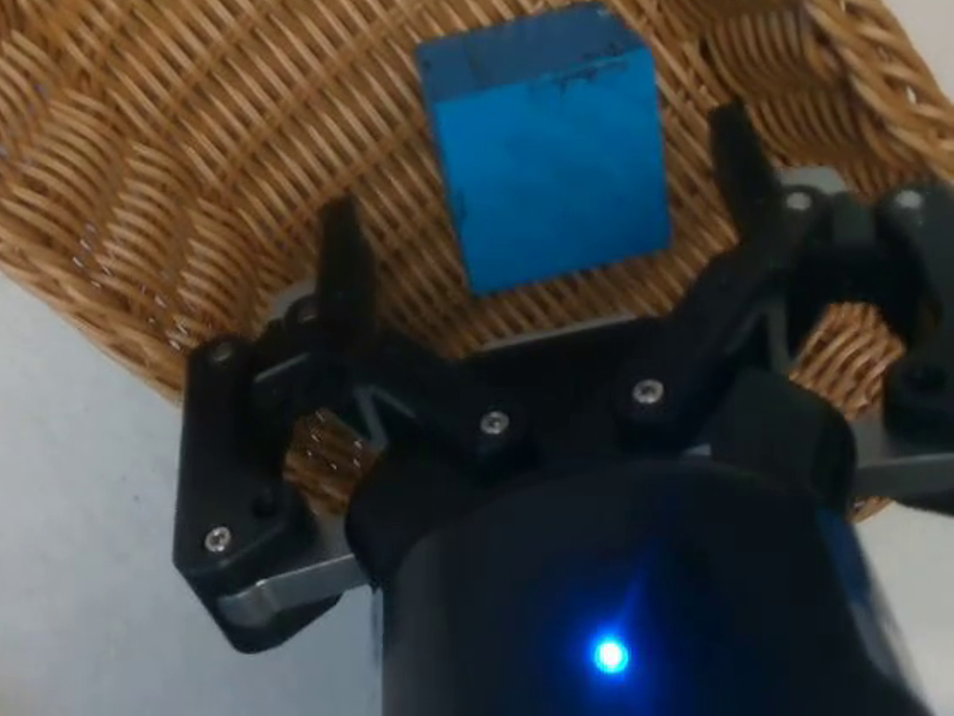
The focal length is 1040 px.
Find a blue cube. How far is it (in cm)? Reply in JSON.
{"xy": [544, 114], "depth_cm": 22.8}
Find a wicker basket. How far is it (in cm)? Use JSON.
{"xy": [120, 88], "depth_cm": 28.0}
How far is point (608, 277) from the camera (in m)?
0.314
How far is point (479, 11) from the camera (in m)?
0.274
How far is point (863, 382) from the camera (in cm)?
31.8
